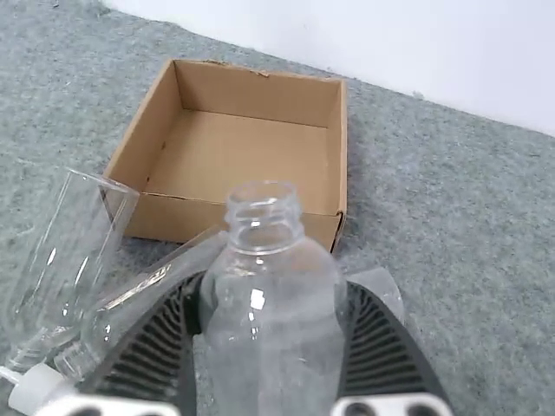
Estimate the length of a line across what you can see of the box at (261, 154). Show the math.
True size ~ 15.5 cm
Endpoints: (118, 147), (346, 159)
Size in pixels = sqrt((346 - 118)**2 + (159 - 147)**2) = 228 px
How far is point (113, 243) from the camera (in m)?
0.264
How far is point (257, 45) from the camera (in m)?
0.463
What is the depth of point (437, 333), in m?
0.255
